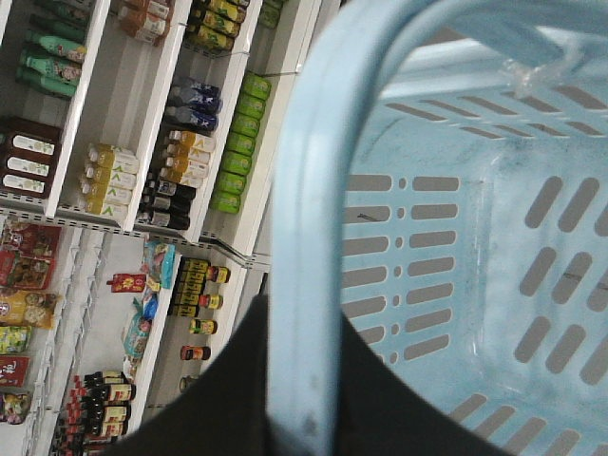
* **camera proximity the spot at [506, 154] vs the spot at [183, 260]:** The spot at [506, 154]
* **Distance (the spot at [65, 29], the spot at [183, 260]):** 1.12 metres
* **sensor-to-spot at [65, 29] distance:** 1.85 metres
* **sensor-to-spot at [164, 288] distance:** 2.03 metres
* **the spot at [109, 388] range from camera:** 2.06 metres
